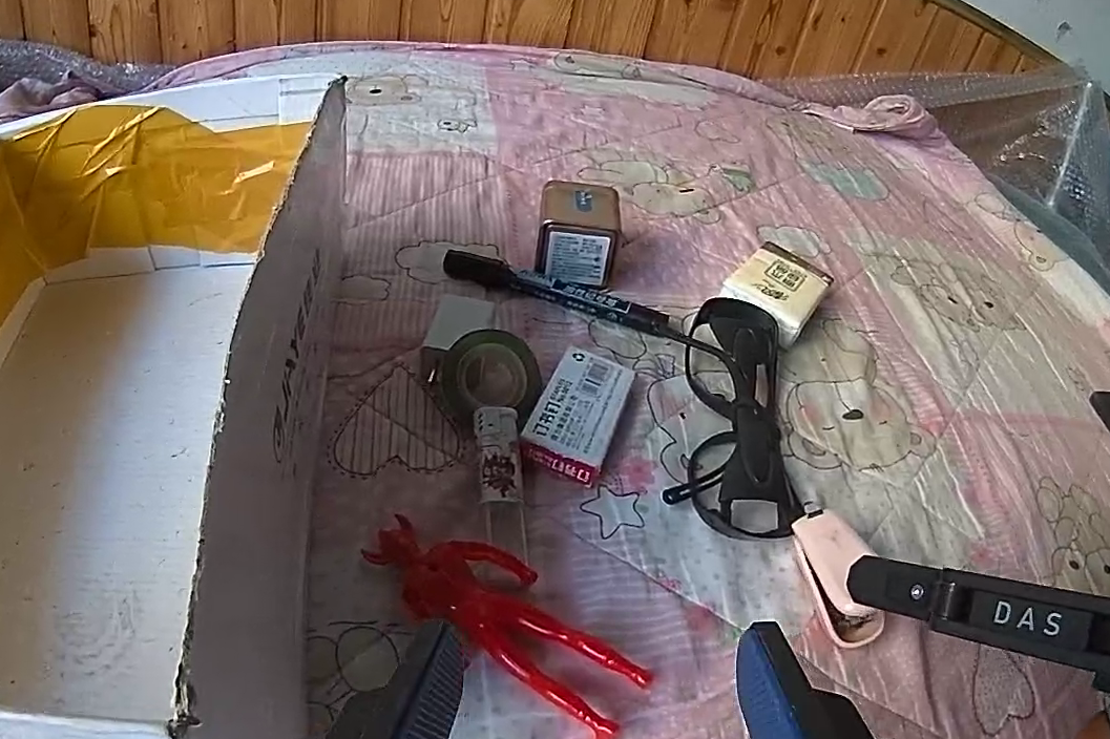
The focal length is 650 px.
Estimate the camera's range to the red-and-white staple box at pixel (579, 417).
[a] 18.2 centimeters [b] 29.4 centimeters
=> b
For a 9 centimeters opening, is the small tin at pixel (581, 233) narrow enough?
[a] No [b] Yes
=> b
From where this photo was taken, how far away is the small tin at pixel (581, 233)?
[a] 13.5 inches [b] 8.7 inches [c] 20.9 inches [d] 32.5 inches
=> a
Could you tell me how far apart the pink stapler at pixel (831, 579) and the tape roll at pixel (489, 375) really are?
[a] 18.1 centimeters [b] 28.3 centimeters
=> a
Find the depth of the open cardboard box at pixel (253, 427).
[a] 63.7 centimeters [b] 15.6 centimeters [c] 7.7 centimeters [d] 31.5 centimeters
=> b
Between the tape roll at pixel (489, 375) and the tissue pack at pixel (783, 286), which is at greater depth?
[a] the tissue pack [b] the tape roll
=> a
